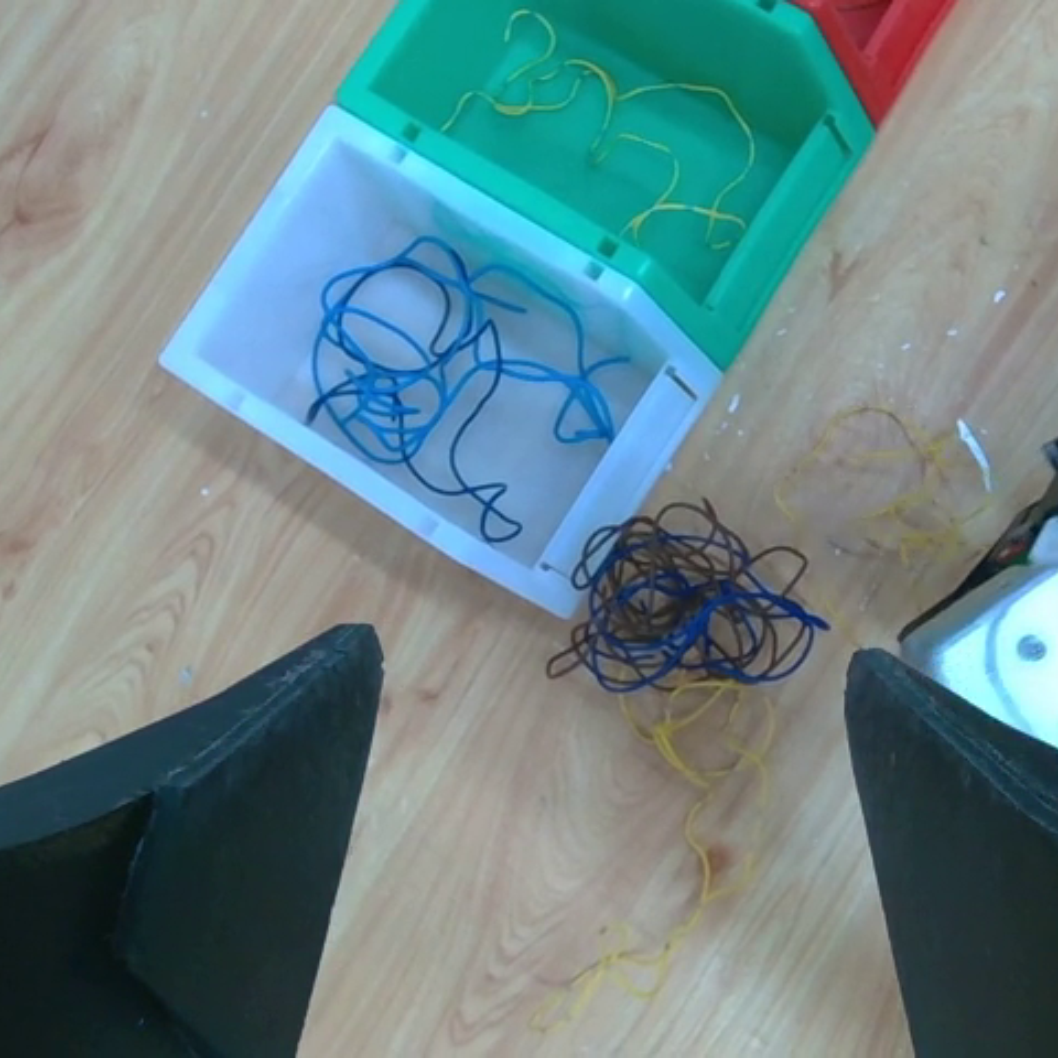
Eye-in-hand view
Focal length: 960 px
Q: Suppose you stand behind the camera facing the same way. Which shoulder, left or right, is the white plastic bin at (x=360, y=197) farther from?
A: right
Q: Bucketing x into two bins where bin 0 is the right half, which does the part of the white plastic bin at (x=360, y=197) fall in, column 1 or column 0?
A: column 1
